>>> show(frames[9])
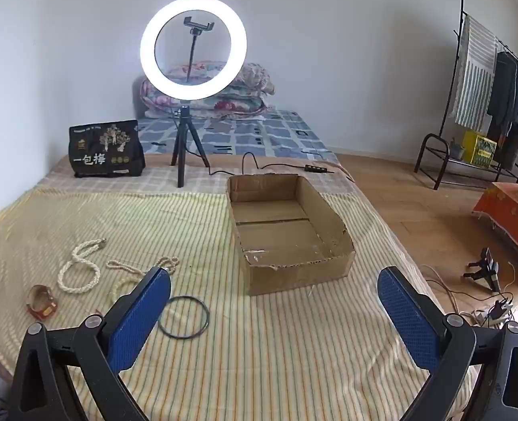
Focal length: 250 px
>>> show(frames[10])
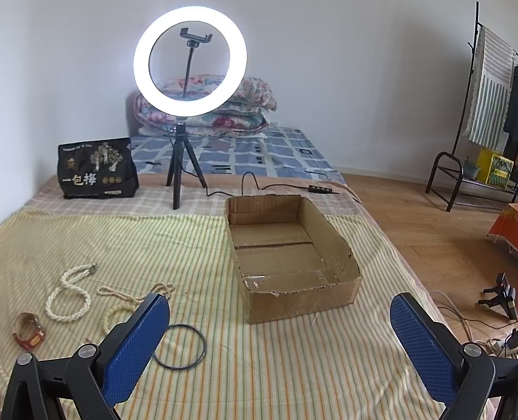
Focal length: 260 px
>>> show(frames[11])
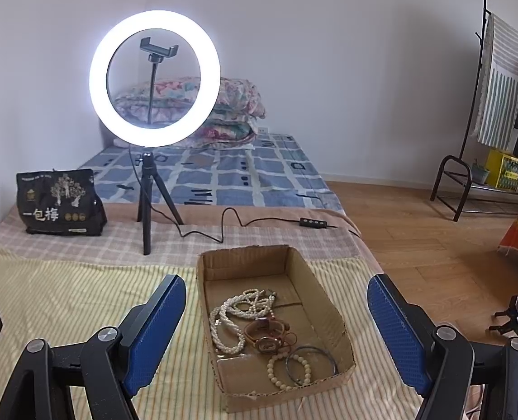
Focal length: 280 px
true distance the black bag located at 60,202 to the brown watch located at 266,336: 53.0 cm
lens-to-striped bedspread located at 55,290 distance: 39.2 cm
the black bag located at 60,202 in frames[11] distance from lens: 52.4 cm
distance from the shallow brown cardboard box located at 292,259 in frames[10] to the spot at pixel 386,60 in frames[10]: 183.2 cm
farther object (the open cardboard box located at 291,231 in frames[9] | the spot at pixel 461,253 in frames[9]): the spot at pixel 461,253 in frames[9]
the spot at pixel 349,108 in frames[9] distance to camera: 173.3 cm
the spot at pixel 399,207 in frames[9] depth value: 126.2 cm
